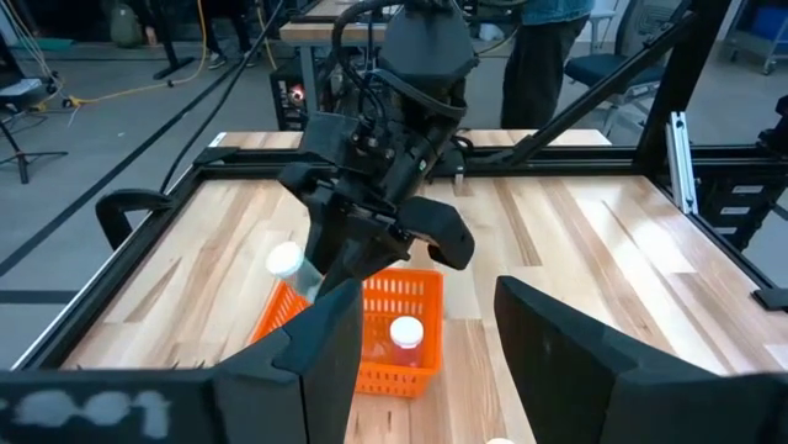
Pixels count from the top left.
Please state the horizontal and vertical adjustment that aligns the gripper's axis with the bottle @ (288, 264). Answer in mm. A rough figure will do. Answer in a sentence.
To center the bottle @ (288, 264) on the tool axis, the gripper moves 85 mm to the left and 64 mm down.
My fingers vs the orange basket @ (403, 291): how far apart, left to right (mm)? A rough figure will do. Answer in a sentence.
Measured left/right from the fingertips, the orange basket @ (403, 291) sits 5 mm to the left.
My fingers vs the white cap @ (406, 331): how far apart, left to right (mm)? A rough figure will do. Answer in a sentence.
Measured left/right from the fingertips, the white cap @ (406, 331) sits 3 mm to the left.
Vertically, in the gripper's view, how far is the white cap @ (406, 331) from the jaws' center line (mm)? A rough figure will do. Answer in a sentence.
In the gripper frame, the vertical correction needed to align with the white cap @ (406, 331) is 133 mm down.
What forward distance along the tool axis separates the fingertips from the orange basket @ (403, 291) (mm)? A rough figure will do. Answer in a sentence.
The remaining forward travel before the fingers are even with the orange basket @ (403, 291) is 254 mm.
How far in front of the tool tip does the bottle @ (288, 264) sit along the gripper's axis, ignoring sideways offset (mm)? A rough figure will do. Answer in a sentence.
The approach depth from the fingertips to the bottle @ (288, 264) is about 153 mm.
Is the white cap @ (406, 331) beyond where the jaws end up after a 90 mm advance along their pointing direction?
yep
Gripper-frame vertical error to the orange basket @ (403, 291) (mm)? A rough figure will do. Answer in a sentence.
The up/down offset of the orange basket @ (403, 291) from the tool axis, in the gripper's own frame, is 142 mm down.
